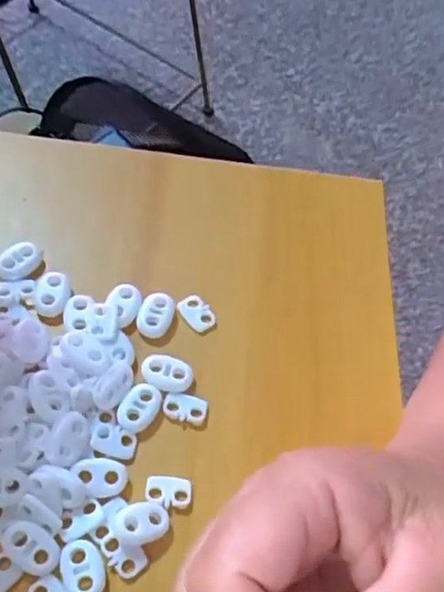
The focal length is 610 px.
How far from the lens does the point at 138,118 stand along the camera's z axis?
27.67 inches

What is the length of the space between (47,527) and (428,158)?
1106 mm

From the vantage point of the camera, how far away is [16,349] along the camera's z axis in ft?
0.817

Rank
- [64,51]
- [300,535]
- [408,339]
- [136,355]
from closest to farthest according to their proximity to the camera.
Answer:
[300,535] → [136,355] → [408,339] → [64,51]

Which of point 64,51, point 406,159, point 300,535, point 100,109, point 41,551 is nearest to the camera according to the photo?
point 300,535

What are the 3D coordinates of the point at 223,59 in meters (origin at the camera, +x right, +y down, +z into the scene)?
(0.002, -0.465, 1.295)

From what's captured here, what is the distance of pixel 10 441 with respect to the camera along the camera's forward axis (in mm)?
229

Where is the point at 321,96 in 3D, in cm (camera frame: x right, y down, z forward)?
(19.1, -37.9, 124.6)

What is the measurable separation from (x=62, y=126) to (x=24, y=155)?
405 mm

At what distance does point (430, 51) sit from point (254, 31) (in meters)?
0.369

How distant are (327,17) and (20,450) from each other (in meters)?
1.351

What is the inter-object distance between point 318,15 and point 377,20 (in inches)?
5.08

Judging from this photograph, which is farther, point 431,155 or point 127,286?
point 431,155

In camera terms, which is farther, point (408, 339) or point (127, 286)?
point (408, 339)

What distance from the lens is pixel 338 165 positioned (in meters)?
1.144

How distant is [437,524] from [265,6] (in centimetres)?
142.6

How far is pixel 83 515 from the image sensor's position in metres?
0.223

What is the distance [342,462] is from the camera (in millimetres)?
160

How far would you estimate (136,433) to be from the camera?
24.6cm

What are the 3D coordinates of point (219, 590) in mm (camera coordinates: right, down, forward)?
(-1, 66, 130)

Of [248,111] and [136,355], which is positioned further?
[248,111]

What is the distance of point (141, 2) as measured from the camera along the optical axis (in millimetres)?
1430

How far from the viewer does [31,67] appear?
124.3 centimetres
